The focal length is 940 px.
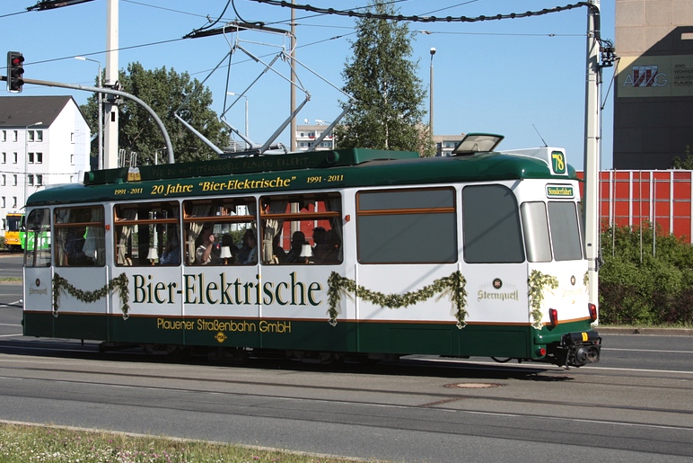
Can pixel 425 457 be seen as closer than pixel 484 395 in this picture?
Yes

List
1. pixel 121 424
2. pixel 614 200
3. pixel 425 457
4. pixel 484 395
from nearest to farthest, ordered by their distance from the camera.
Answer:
1. pixel 425 457
2. pixel 121 424
3. pixel 484 395
4. pixel 614 200

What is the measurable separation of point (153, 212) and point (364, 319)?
4.45 m

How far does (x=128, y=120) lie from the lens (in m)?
74.4

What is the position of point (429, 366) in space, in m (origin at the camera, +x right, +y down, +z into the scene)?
(1.29, 2.10, 14.82)

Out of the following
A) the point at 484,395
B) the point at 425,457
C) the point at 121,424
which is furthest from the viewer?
the point at 484,395

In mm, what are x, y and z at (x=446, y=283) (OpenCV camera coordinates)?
(1341, 697, 12701)

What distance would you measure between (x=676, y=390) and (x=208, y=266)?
7186 millimetres

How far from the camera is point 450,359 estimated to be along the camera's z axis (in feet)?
53.0

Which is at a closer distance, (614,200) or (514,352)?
(514,352)

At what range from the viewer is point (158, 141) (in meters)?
75.1

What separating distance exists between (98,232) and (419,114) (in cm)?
1914

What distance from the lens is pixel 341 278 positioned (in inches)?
533

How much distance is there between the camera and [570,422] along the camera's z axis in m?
9.44

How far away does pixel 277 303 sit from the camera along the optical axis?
1420 cm

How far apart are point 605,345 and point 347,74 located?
18.9 m

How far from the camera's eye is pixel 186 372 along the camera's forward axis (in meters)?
14.4

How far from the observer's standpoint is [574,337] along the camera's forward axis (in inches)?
486

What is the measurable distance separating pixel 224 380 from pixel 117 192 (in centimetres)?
458

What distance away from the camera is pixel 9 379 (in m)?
13.7

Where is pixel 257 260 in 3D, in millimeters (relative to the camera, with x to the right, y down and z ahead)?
(-1374, 441, 14414)

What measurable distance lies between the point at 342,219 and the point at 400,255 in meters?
1.06
